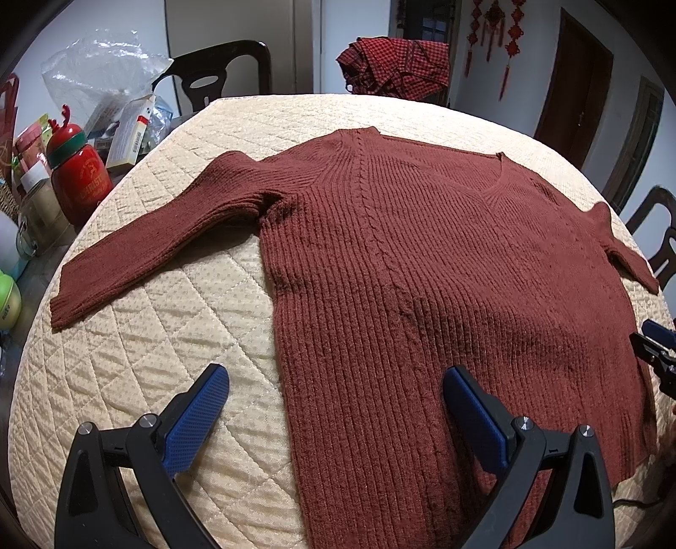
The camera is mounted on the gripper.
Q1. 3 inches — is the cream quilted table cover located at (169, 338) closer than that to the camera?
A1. no

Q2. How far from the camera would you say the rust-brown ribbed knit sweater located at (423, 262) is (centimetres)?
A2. Estimated at 15.5 centimetres.

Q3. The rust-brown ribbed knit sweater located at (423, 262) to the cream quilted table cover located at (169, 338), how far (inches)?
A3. Just about 6.4 inches.

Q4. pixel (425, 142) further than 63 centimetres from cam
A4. no

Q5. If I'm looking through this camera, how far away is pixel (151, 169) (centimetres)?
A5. Depth: 26.4 centimetres.

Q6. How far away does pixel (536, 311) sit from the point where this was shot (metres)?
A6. It's roughly 0.129 metres from the lens.

